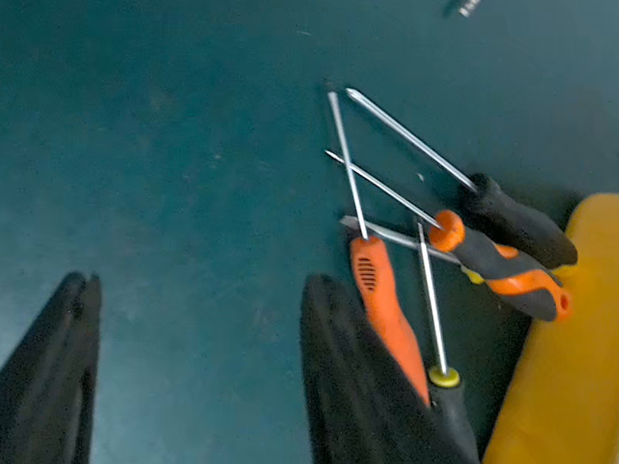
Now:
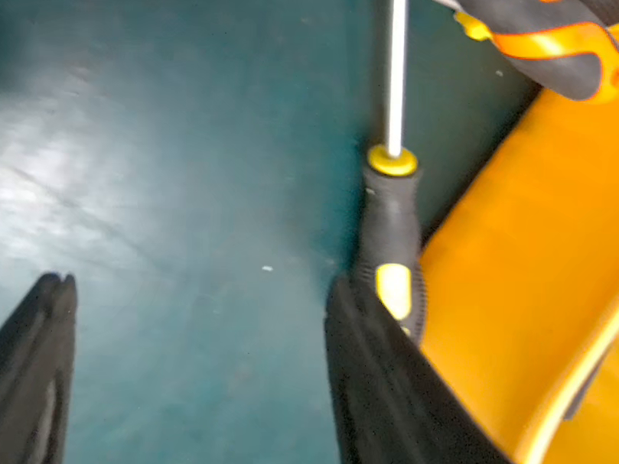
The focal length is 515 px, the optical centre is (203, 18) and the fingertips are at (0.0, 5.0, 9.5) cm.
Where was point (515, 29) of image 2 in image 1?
[496, 276]
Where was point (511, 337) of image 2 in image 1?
out of view
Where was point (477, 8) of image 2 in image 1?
[471, 264]
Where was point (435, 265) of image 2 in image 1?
out of view
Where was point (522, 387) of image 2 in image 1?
out of view
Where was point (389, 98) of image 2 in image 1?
[434, 330]
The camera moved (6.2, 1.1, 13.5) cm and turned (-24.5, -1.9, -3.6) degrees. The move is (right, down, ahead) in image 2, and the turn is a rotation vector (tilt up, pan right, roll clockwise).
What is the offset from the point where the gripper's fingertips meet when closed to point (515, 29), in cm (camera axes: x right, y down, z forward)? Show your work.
Same point in image 1: (496, 276)
Lens distortion: small, but non-square pixels can throw off triangulation
Estimated depth ≈ 15.5 cm
Right of the camera = (x - centre x) × depth / focal length = (515 - 203) × 15.5 / 515 = 9.4 cm
Down from the camera = (y - centre y) × depth / focal length = (29 - 18) × 15.5 / 515 = 0.3 cm
From the fingertips = (right, down, depth) - fingertips = (9.4, 0.3, 15.5) - (0.0, 5.0, 9.5) = (9.4, -4.7, 6.0) cm
If I closed now, would that point be between the fingertips? no
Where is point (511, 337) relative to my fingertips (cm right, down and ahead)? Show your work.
Same point in image 1: out of view, so can't triangulate
Estimated depth ≈ 16.8 cm
Right of the camera ≈ 10.1 cm
Down from the camera ≈ 9.8 cm
From the fingertips = (right, down, depth) - fingertips = (10.1, 9.8, 16.8) - (0.0, 5.0, 9.5) = (10.1, 4.8, 7.3) cm
If I closed now, would that point be between the fingertips? no
